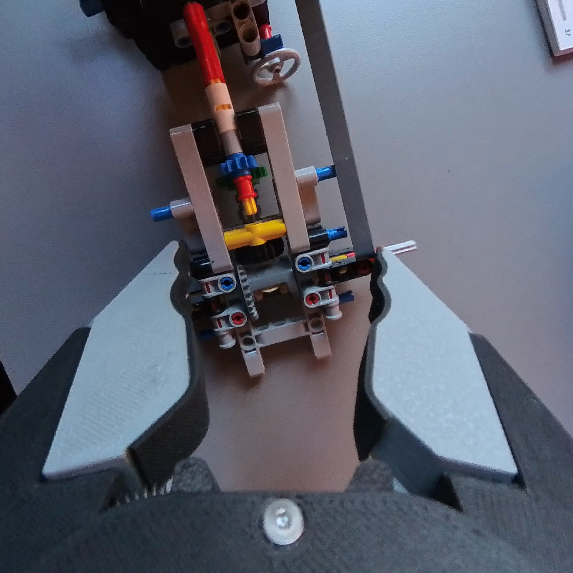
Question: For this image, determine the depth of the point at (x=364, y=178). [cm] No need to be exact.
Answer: The camera is separated from the point at (x=364, y=178) by 17cm.

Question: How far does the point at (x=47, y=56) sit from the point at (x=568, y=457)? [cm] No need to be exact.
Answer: The straight-line distance between the point at (x=568, y=457) and the point at (x=47, y=56) is 23cm.

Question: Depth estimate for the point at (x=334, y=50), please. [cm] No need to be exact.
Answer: In this image, the depth of the point at (x=334, y=50) is roughly 17cm.

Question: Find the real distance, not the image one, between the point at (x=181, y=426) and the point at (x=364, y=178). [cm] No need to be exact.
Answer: The distance separating the point at (x=181, y=426) and the point at (x=364, y=178) is roughly 14cm.

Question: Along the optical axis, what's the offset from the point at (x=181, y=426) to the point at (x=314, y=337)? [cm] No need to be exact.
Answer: The point at (x=314, y=337) is more remote from the camera than the point at (x=181, y=426) by 9cm.

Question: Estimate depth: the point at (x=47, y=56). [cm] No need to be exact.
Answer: Along the camera's viewing axis, the point at (x=47, y=56) is 16cm out.

